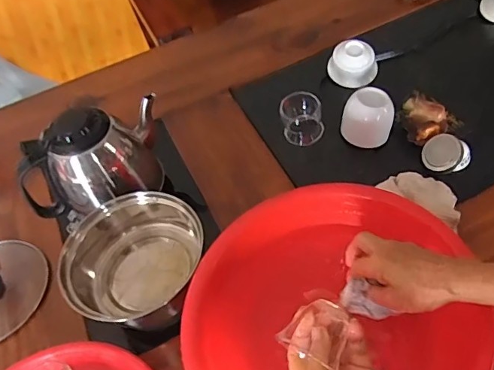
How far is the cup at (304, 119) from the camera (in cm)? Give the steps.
Opposite edges: (301, 91), (301, 147)
Physical span ≈ 8.6 cm
Span in pixels = 147 - 91 = 56 px
Focal length ≈ 450 px
Distance = focal length × physical span / span in pixels = 450 × 8.6 / 56 = 69.1 cm
